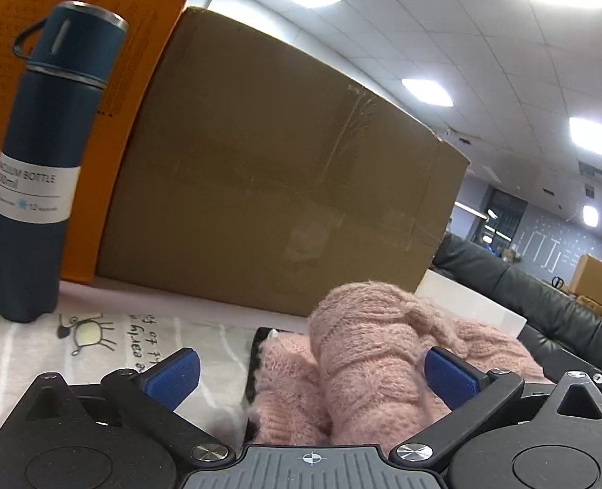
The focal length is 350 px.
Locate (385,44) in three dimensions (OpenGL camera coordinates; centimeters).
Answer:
(90.6, 221.8, -329.6)

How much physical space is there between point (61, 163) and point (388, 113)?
33.0 centimetres

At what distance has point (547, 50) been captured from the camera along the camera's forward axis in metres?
1.84

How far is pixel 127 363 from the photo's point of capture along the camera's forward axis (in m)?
0.20

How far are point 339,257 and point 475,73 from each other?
3531 mm

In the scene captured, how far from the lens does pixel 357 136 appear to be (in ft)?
1.19

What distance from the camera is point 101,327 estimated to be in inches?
8.42

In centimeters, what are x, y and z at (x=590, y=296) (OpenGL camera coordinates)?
(142.9, -23.4, -126.6)

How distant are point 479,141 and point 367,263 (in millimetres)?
5348

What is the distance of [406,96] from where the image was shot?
4578mm

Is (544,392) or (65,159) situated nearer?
(544,392)

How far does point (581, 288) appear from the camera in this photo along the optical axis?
51.69 inches

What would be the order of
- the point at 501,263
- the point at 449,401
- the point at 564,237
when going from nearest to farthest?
the point at 449,401 → the point at 501,263 → the point at 564,237

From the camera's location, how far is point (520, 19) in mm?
1709

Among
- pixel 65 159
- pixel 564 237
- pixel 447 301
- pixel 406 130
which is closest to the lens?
pixel 65 159

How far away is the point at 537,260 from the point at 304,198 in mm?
6081

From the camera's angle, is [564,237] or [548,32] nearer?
[548,32]

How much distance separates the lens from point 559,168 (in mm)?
3786

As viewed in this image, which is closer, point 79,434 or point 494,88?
point 79,434

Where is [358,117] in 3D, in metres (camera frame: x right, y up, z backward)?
(0.061, 0.138, -0.355)

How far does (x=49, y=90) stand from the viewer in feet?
0.51

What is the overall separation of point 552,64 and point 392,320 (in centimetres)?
306.5

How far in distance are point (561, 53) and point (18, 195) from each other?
2987 millimetres
